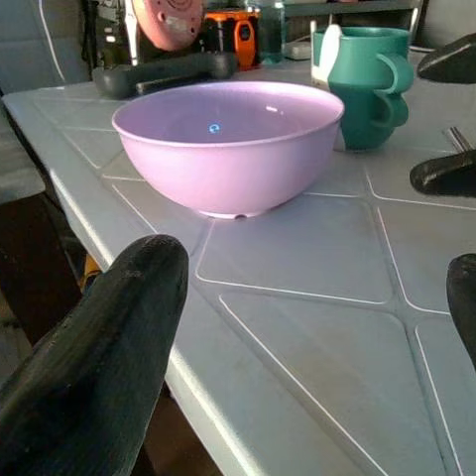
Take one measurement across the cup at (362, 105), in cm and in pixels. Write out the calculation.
Physical span ≈ 10.6 cm
Edges: (362, 27), (362, 149)
Span in the image = 149 - 27 = 122 px
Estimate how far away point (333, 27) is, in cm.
30.5
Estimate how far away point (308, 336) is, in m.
0.171
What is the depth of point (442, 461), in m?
0.126
